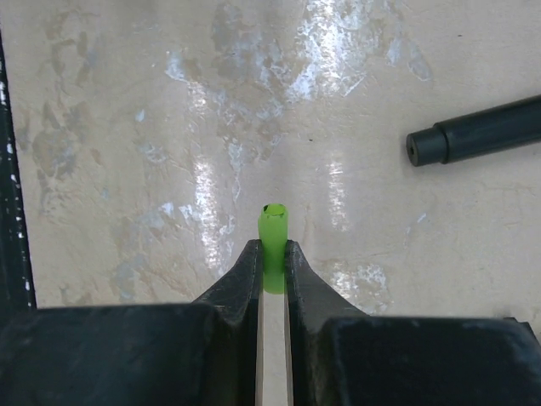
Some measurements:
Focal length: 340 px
What's the range from the camera to the spot at pixel <153, 340>? In meters, please.
Answer: about 0.031 m
In this picture, how far from the camera is the spot at pixel <473, 25>? In meters, please.
Answer: about 0.246 m
How far into the scene is the spot at pixel <528, 26>, counting from the camera? In meters, please.
Answer: about 0.244 m
